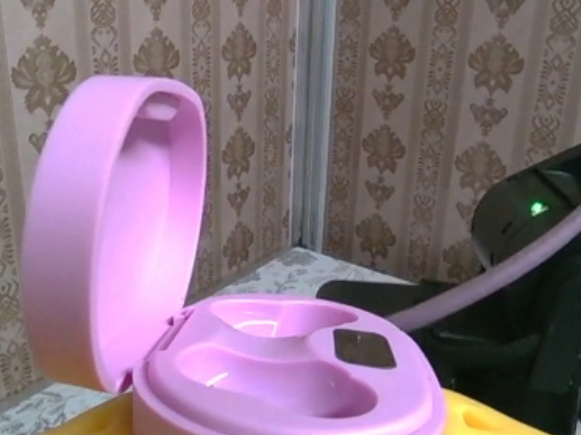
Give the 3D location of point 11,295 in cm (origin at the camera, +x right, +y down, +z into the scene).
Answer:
(-27.1, 7.6, 58.3)

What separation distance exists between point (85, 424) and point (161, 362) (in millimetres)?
14

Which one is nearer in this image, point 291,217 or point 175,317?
point 175,317

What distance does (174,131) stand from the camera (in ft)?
0.337

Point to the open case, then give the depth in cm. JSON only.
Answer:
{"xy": [291, 417], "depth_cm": 6.3}

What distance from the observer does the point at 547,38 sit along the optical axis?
708 millimetres

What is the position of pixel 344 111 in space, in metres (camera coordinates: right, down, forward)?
(0.079, -0.156, 0.894)

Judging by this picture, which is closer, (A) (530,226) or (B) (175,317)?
(B) (175,317)

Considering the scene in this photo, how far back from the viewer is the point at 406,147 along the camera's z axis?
2.798ft

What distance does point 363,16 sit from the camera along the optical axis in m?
0.835

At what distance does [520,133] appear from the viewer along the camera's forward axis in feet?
2.483

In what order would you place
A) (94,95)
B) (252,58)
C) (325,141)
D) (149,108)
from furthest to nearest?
(325,141) > (252,58) > (149,108) > (94,95)

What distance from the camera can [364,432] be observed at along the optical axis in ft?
0.205

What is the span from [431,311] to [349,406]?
0.179 metres

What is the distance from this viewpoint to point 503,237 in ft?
0.833

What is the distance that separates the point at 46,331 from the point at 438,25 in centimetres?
78.8

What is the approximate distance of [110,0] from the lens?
0.596 meters

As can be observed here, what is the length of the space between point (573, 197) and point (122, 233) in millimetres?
206
